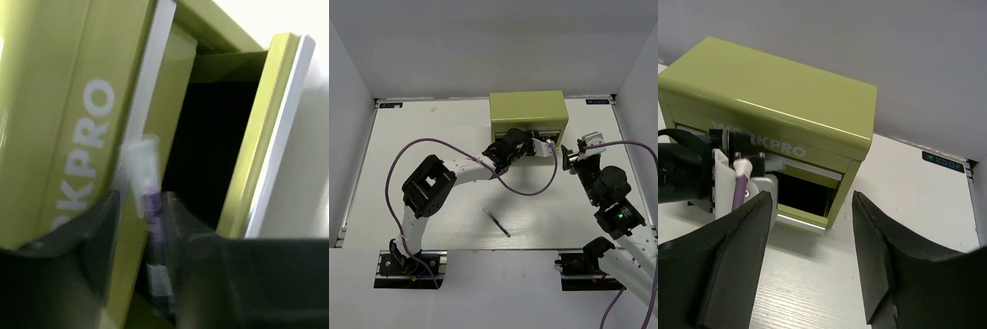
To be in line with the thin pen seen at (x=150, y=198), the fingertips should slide 5 millimetres to the right.
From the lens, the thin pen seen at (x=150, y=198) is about 144 millimetres away.
